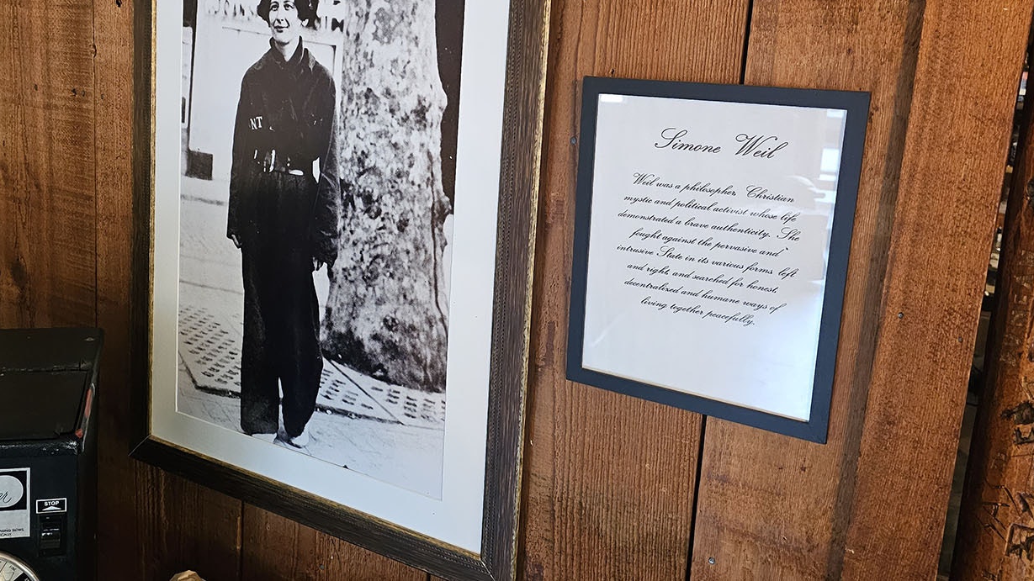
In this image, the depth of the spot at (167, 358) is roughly 50.1 inches.
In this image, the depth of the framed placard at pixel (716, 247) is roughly 36.9 inches.
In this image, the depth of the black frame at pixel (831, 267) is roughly 35.3 inches.
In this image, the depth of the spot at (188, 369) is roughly 49.5 inches.
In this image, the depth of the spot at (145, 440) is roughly 51.6 inches.
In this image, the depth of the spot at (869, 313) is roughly 35.4 inches.
